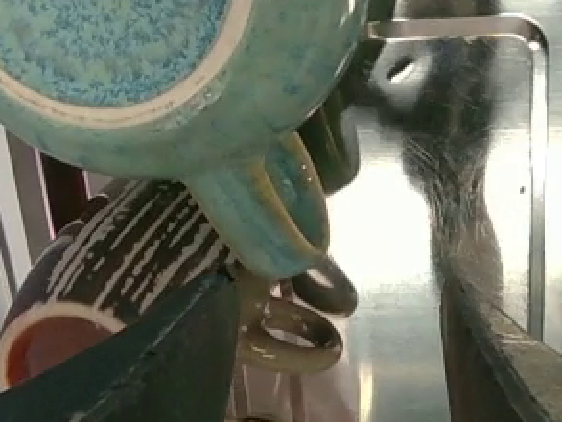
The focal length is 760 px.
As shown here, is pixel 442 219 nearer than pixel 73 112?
No

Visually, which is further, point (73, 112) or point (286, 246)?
point (286, 246)

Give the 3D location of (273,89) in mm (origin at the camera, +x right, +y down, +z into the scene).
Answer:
(-1, -26, 160)

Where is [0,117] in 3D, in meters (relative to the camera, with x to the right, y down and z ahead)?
(-0.061, -0.020, 0.172)

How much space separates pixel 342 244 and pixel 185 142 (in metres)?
0.10

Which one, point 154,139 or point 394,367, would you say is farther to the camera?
point 394,367

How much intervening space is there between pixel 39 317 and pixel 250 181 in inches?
2.62

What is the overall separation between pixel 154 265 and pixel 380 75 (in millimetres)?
92

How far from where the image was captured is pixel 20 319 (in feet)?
0.66

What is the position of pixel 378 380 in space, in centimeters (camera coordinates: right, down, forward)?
(3.5, 6.0, 26.7)

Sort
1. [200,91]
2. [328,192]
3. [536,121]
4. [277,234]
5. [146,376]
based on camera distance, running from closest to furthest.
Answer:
[146,376] → [200,91] → [277,234] → [536,121] → [328,192]

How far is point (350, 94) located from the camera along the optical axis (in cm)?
23.8

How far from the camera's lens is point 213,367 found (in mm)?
135

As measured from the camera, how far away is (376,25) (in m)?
0.23

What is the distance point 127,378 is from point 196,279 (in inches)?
1.80

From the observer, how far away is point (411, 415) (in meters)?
0.27

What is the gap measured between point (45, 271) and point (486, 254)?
135 mm

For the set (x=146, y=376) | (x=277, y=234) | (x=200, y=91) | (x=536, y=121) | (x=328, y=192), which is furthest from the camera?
(x=328, y=192)

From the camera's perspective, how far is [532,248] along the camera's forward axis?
241mm

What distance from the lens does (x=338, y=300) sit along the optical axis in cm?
25.4

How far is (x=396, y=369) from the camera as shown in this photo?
0.27 meters

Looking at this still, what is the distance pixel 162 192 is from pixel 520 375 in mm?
146

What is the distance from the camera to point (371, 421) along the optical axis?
0.27 metres
